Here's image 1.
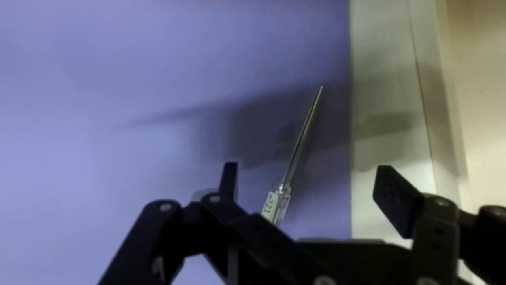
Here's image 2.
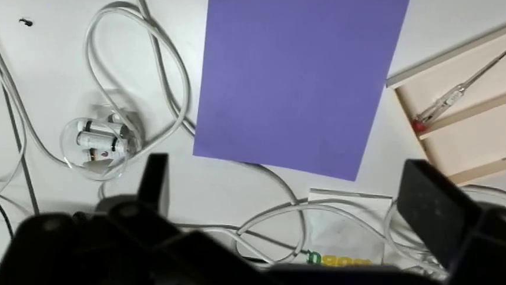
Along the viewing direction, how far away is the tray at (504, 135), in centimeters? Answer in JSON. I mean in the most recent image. {"result_cm": 62.2}
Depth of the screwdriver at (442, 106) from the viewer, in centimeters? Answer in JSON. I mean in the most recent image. {"result_cm": 61.2}
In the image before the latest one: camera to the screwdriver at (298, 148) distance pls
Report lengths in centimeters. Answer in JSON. {"result_cm": 18.7}
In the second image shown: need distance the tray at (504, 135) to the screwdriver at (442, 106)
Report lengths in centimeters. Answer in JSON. {"result_cm": 9.0}
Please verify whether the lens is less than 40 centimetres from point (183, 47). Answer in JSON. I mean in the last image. {"result": false}
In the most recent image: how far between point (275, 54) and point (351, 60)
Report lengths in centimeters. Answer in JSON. {"result_cm": 10.4}
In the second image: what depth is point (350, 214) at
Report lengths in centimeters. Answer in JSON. {"result_cm": 71.5}
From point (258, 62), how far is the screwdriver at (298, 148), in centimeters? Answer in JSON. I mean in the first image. {"result_cm": 5.9}
